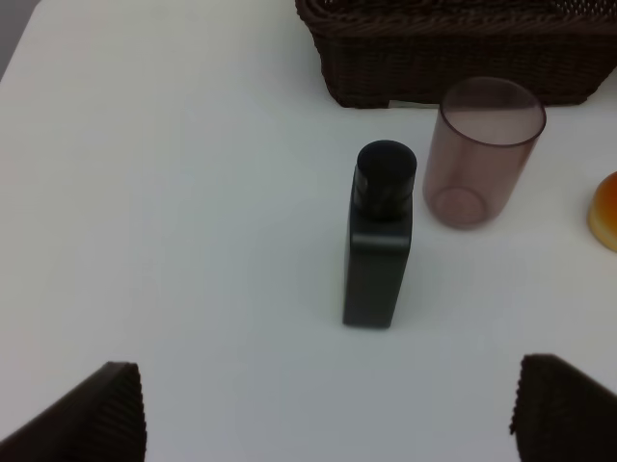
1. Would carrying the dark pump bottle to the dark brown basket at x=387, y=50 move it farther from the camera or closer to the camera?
Farther.
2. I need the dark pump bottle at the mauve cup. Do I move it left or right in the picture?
Right.
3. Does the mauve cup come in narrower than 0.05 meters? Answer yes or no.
No.
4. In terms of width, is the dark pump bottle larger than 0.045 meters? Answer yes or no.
No.
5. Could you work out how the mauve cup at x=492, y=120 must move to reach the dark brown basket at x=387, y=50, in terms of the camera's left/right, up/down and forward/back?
Left 0.066 meters; up 0.062 meters; forward 0.045 meters.
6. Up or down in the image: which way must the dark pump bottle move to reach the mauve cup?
Up.
